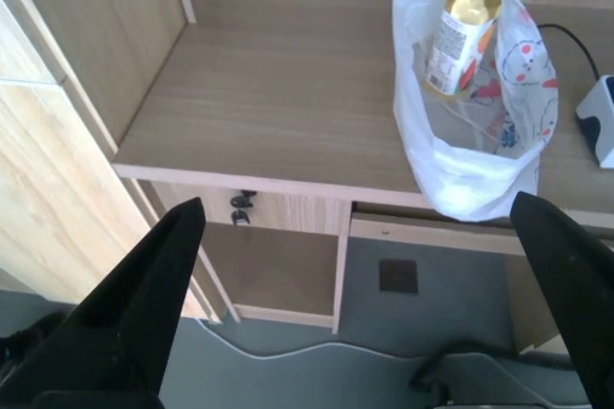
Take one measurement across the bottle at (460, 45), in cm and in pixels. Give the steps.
True size ≈ 6.7 cm
Opposite edges: (435, 37), (483, 53)
Apparent size = sqrt((483 - 435)^2 + (53 - 37)^2) = 51 px
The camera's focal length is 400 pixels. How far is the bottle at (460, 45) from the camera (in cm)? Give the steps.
Depth = focal length * true size / apparent size = 400 * 6.7 / 51 = 52.5 cm
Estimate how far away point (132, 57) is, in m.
0.545
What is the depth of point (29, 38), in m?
0.385
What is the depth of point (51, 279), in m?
0.950
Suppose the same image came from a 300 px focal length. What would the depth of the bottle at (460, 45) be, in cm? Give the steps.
Depth = focal length * true size / apparent size = 300 * 6.7 / 51 = 39.4 cm
